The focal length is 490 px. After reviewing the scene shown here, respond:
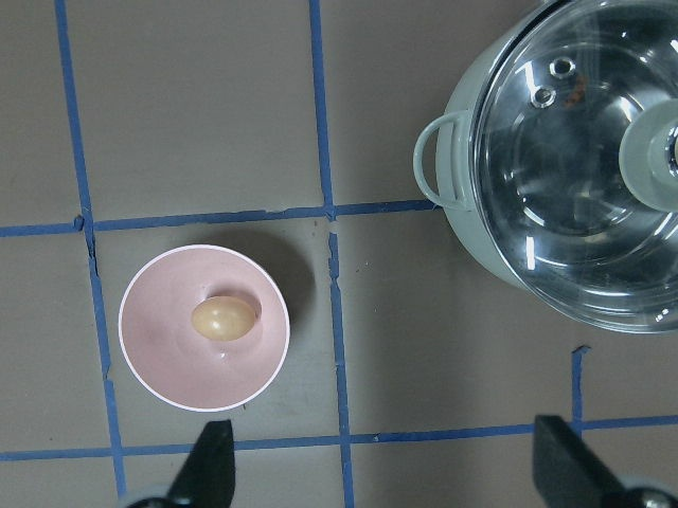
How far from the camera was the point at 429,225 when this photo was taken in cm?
47.8

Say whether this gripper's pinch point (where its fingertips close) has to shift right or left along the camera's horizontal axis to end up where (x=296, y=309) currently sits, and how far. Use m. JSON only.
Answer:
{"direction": "left", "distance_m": 0.058}

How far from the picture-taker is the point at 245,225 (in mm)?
481

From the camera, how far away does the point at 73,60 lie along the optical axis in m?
0.463

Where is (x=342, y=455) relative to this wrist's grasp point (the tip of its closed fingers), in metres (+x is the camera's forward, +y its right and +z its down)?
(0.348, -0.012, 0.150)

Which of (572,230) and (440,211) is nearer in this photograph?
(572,230)

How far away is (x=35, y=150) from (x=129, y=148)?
92 mm

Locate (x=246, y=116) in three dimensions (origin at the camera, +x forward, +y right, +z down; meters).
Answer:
(0.467, -0.091, -0.132)

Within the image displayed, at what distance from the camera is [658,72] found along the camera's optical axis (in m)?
0.395

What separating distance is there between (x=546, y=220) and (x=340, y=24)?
257 millimetres

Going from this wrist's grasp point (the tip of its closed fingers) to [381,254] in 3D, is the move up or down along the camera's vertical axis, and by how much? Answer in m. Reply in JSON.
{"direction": "up", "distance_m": 0.059}

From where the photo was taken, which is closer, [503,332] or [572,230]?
[572,230]

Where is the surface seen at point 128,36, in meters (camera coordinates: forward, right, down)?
(0.459, -0.200, -0.206)

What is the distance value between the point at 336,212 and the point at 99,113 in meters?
0.245

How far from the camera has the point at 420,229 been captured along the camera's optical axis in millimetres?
478

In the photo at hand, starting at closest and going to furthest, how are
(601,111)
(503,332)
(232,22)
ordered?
1. (601,111)
2. (232,22)
3. (503,332)

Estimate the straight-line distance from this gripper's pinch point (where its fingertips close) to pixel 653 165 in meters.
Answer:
0.244

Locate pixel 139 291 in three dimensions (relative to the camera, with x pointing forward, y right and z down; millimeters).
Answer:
(431, -178, 31)

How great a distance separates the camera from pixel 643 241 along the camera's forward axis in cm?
42.0

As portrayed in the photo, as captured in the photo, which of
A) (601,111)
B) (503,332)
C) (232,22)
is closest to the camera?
(601,111)

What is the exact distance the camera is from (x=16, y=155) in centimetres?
47.4

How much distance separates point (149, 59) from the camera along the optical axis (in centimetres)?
46.2

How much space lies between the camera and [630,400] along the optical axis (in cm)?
49.6

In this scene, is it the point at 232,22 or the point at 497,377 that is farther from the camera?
the point at 497,377

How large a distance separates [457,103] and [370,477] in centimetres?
37.8

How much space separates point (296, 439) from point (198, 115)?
1.109 feet

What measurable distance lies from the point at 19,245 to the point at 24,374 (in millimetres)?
134
